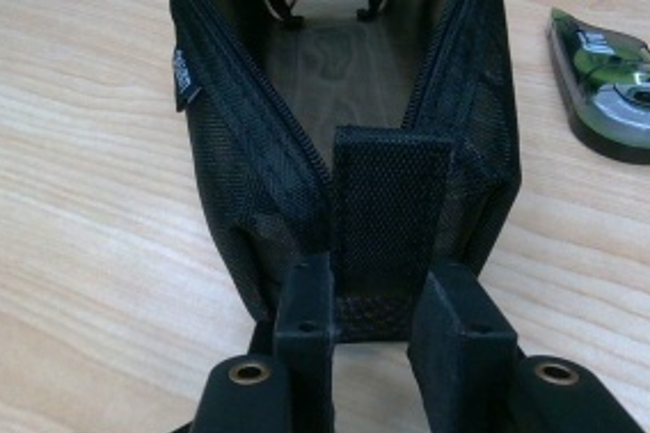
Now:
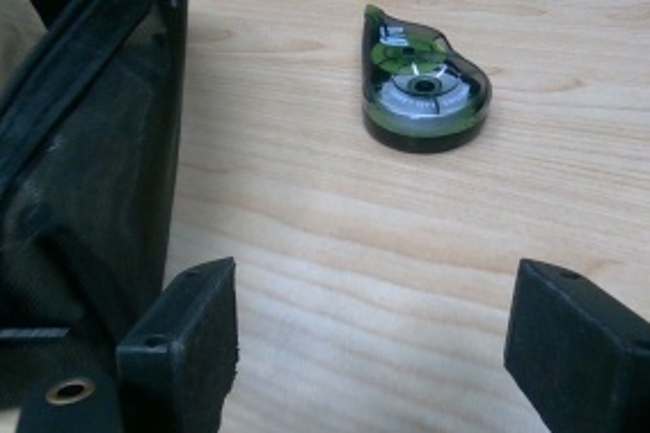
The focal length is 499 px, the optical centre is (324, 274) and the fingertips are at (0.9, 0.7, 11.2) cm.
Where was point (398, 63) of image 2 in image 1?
[616, 72]
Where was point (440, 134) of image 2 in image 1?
out of view
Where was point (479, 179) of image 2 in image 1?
out of view
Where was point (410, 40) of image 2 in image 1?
[614, 48]
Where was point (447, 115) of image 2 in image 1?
out of view
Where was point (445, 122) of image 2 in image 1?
out of view
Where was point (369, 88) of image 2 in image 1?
[577, 95]
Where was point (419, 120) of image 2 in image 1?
[646, 131]
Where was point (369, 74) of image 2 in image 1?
[572, 80]
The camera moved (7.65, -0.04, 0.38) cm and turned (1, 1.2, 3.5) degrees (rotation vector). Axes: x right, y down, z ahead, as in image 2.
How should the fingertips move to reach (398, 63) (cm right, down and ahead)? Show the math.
Same point in image 1: (616, 72)
Lens distortion: small
Corrected for the turn = (616, 72) rotated by (-1, -1.2, -3.5) degrees = (588, 68)
Disparity in x = 588 - 398 = 190 px
Pixels from centre = 588 - 324 = 264 px
Depth = (focal length * move right - pixels from centre * move ahead) / disparity = (499 * 7.65 - 264 * 0.38) / 190 = (3817.35 - 100.32) / 190 = 3717.03 / 190 = 19.6 cm
Right of the camera = (x - centre x) * depth / focal length = (398 - 324) * 19.6 / 499 = 2.9 cm
Down from the camera = (y - centre y) * depth / focal length = (63 - 274) * 19.6 / 499 = -8.3 cm
Offset = (right, down, depth) - fingertips = (2.9, -8.3, 19.6) - (0.9, 0.7, 11.2) = (2.0, -9.0, 8.4) cm
Between the fingers? no
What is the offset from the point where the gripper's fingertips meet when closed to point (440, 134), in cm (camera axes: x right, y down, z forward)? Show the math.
Same point in image 1: out of view, so can't triangulate
Depth: about 18.0 cm
Right of the camera = (x - centre x) * depth / focal length = (440 - 324) * 18.0 / 499 = 4.2 cm
Down from the camera = (y - centre y) * depth / focal length = (134 - 274) * 18.0 / 499 = -5.1 cm
Offset = (right, down, depth) - fingertips = (4.2, -5.1, 18.0) - (0.9, 0.7, 11.2) = (3.3, -5.8, 6.8) cm
Between the fingers? no
